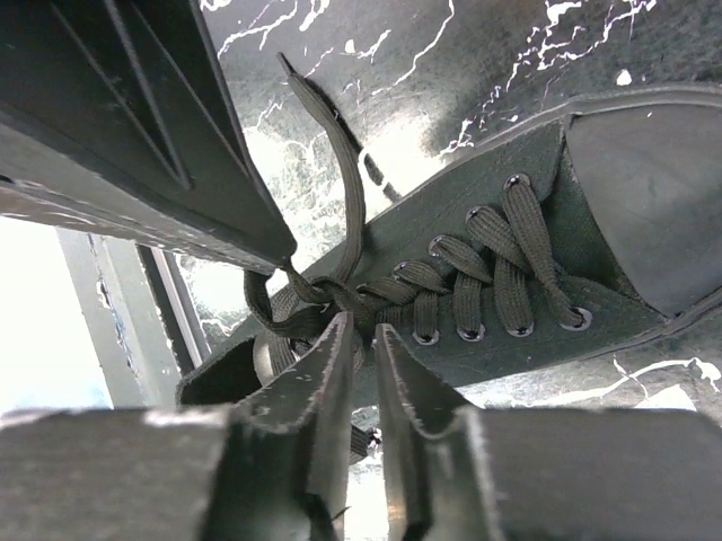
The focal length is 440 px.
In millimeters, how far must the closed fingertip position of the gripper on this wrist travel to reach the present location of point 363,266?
38

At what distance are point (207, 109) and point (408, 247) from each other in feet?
0.289

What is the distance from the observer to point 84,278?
1.329 feet

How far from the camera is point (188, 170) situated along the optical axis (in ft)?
0.331

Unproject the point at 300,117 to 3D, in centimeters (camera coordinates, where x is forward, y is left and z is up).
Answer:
(24.3, 3.6, 8.7)

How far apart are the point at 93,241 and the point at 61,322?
4.71 inches

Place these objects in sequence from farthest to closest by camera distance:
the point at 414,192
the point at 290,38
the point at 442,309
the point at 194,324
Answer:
the point at 194,324, the point at 290,38, the point at 414,192, the point at 442,309

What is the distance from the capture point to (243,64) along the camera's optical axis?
0.863 ft

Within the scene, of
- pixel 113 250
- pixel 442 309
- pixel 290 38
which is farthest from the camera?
pixel 113 250

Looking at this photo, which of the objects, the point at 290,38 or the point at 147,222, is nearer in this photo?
the point at 147,222

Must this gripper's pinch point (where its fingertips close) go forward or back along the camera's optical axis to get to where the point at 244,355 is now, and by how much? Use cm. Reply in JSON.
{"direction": "forward", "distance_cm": 7.0}

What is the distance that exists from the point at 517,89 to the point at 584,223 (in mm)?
77

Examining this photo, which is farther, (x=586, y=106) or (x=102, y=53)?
(x=586, y=106)

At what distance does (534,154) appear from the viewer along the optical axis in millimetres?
143

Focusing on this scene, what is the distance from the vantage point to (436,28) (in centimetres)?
19.4

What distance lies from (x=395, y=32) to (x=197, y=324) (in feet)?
0.771

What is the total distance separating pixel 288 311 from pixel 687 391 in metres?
0.148

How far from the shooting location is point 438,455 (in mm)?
44

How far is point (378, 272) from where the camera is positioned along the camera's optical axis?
172 mm

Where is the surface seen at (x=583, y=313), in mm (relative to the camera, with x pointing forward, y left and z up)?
(133, -66, -12)

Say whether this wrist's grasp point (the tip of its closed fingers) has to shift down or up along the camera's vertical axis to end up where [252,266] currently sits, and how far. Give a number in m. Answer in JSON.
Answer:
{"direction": "up", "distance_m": 0.022}

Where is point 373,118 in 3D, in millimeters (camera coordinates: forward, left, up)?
(217, -4, 77)

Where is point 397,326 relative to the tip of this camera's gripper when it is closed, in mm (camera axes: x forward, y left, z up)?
(6, -13, 2)

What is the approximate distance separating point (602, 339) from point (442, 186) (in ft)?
0.254

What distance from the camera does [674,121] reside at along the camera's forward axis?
0.121 metres

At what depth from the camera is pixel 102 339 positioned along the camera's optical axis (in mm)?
400

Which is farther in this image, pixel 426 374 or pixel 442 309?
pixel 442 309
